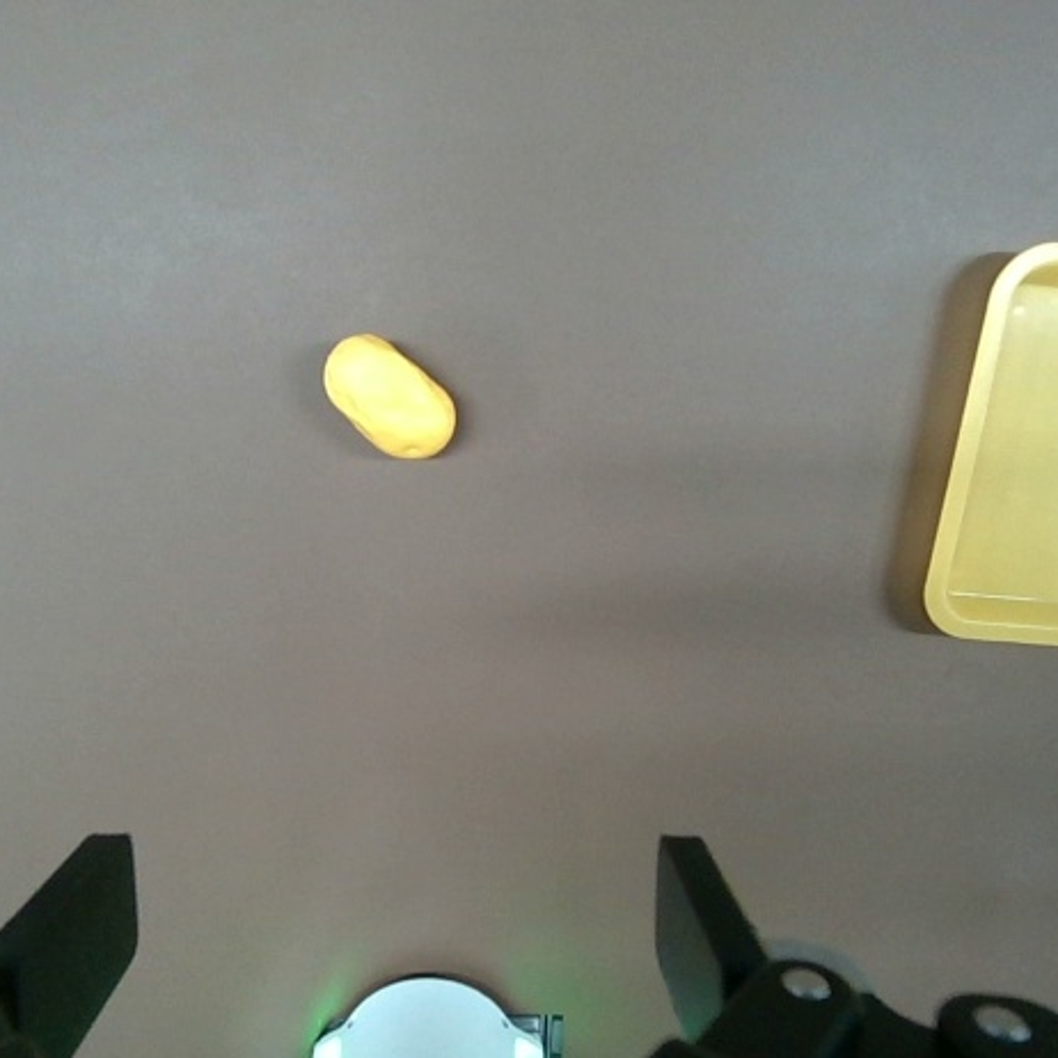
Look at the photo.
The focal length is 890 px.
the potato_width	52 mm.
length of the potato	89 mm.
the potato depth (from camera)	539 mm.
